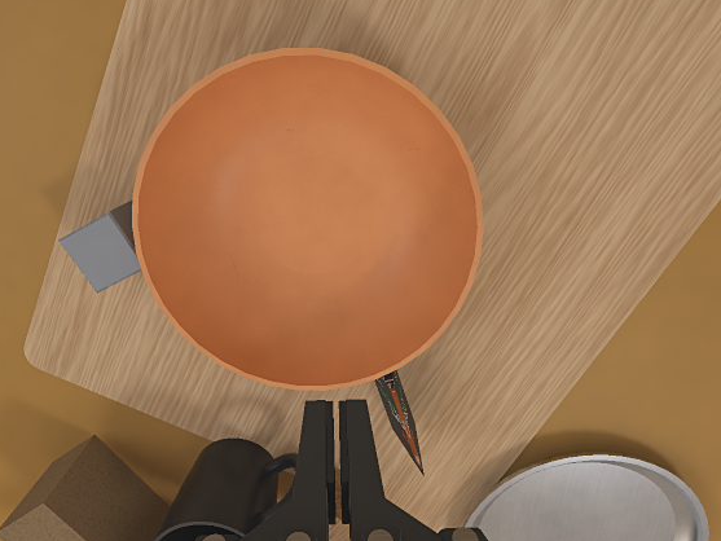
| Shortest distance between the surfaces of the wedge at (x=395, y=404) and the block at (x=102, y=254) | 0.142 metres |
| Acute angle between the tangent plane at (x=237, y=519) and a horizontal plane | 89° |
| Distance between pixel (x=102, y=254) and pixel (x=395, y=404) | 0.184 metres |
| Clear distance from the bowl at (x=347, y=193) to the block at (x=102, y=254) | 0.009 metres |
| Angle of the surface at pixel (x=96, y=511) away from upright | 0° |
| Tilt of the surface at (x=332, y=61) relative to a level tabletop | 74° |
